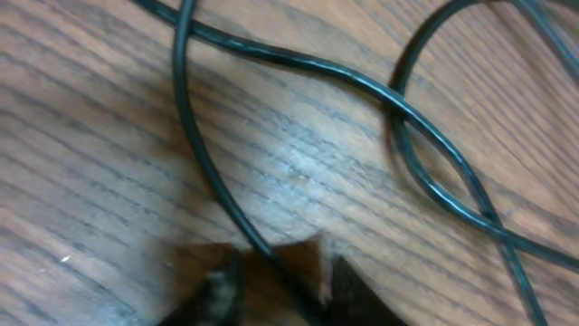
Query: In terms of depth, which comes first from the camera: the spot at pixel (216, 274) or the spot at pixel (378, 89)?
Result: the spot at pixel (216, 274)
Query: Tell me how far into the scene the spot at pixel (248, 57) sits, measured from the camera. A rough figure will do.
Result: approx. 10 cm
Query: Is the spot at pixel (90, 241) nearer the camera than the spot at pixel (445, 127), or is it the reverse?
Result: the spot at pixel (90, 241)
Query: Depth to the spot at pixel (491, 231), please. A rough figure will do.
Result: approx. 12 cm
Query: Calculate the distance from the spot at pixel (378, 89) to the spot at pixel (248, 57). A rough figure will do.
Result: approx. 5 cm
Query: quick q: the spot at pixel (146, 264) under 7.3 cm from the cam? True or false?
Result: false
Query: Estimate how far the spot at pixel (445, 127) lies from the spot at pixel (146, 264) in the physical scene. A rough figure will do.
Result: approx. 12 cm
Query: Between the spot at pixel (491, 231) and the spot at pixel (90, 241), what's the distance? A rough figure will do.
Result: approx. 14 cm
